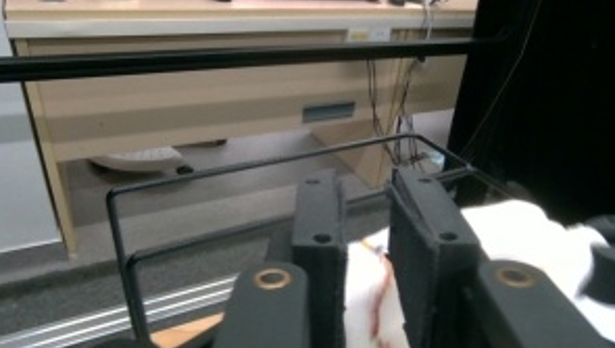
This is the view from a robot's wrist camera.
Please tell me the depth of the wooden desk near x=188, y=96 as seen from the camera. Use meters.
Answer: 1.383 meters.
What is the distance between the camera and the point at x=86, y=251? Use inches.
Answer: 57.3 inches.
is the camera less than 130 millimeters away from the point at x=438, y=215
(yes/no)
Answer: Yes.
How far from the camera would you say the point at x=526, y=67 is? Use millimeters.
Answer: 1431 millimeters.
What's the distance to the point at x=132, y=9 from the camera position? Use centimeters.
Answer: 118.5 centimeters.
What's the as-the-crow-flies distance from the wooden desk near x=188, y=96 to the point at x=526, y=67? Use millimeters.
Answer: 1066 millimeters.
